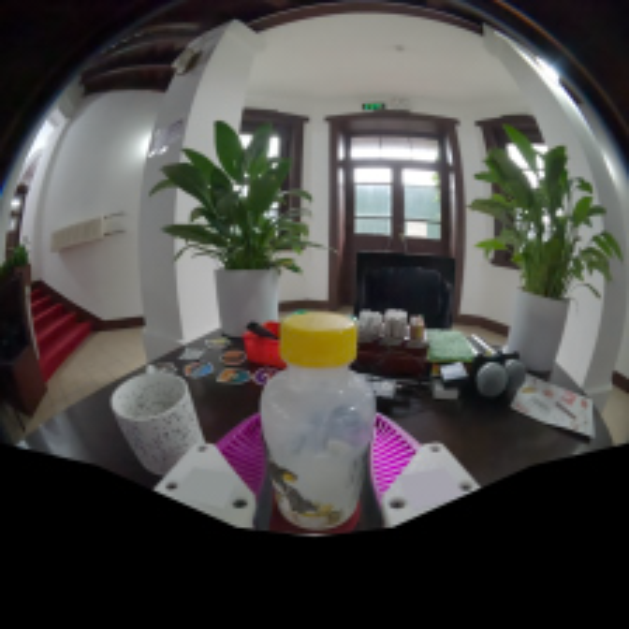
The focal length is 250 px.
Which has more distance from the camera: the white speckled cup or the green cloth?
the green cloth
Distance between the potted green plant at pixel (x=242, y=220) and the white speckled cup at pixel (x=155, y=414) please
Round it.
39 cm
